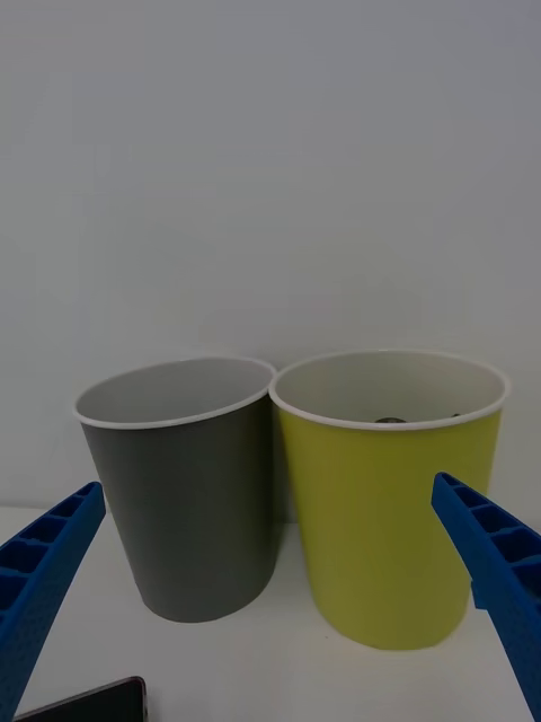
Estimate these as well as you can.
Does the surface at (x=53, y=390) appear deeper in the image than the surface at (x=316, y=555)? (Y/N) Y.
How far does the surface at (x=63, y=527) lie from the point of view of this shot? 5.0 inches.
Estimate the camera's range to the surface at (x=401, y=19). 15.4 inches.
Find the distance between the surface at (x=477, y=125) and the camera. 15.8 inches.
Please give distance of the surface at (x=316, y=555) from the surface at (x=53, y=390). 16.4 inches.
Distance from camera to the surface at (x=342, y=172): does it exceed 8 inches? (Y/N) Y.
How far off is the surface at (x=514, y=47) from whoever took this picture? 14.9 inches.
